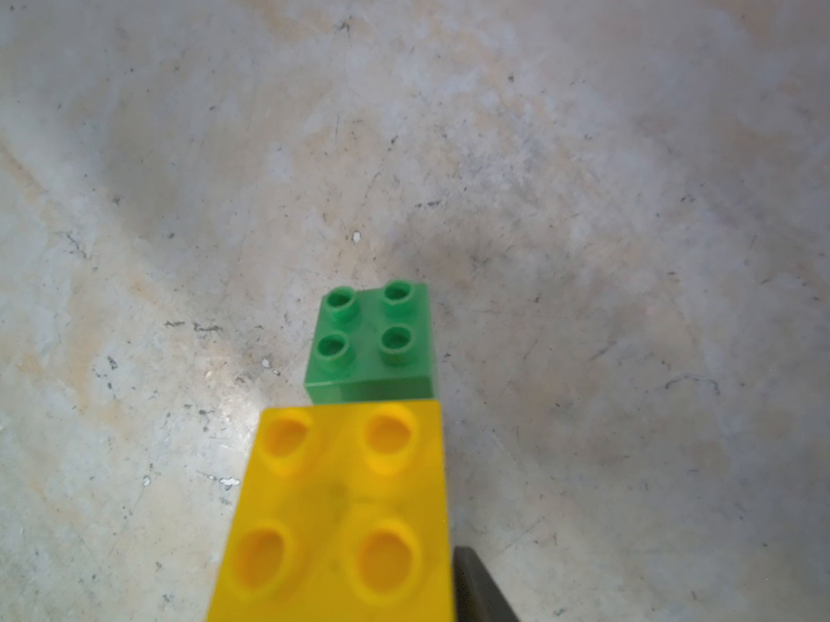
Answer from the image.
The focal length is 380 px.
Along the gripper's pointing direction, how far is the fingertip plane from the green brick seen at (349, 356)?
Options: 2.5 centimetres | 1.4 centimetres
1.4 centimetres
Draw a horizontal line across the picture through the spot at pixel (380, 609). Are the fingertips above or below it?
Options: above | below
above
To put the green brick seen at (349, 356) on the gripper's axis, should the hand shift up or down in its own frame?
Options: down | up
up
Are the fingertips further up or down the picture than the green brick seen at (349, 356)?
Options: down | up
down
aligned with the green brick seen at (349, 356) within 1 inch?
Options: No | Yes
No
